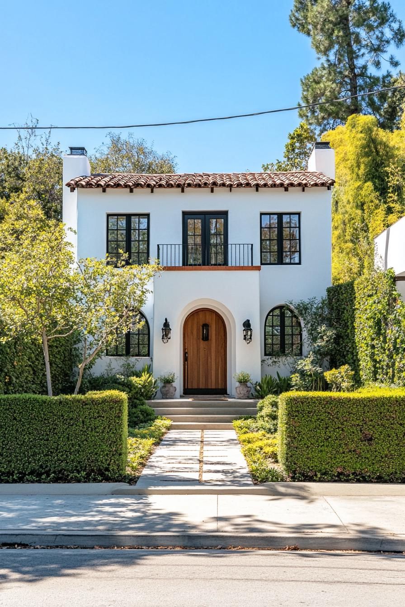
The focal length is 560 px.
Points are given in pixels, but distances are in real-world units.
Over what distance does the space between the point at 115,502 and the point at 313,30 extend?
31.2 meters

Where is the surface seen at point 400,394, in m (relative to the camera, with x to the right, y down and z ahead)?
(3.04, 1.39, 8.58)

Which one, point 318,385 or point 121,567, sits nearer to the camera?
point 121,567

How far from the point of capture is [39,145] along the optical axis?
85.7ft

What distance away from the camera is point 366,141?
2217cm

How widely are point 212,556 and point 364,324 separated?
8.58 meters

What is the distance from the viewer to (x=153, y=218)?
56.3 feet

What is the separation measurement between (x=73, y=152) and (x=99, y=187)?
2181 mm

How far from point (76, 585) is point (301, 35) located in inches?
1339

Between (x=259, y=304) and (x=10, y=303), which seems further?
(x=259, y=304)

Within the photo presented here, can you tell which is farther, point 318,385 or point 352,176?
point 352,176

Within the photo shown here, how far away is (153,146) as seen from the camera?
30.7 meters

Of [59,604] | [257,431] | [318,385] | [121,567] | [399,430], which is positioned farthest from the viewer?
[318,385]

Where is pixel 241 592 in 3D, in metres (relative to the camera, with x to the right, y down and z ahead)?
(0.33, 2.41, 4.65)

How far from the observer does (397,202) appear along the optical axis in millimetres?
21422

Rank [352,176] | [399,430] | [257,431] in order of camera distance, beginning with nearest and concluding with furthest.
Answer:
[399,430]
[257,431]
[352,176]

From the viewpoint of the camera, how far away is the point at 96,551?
589 cm

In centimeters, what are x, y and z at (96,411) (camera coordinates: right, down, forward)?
(-162, 166, 855)

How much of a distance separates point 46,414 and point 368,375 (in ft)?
24.5

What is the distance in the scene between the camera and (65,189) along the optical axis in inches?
698

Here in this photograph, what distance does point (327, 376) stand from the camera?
13.6 meters

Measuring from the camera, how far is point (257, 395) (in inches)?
598

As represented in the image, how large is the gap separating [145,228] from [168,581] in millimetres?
13338
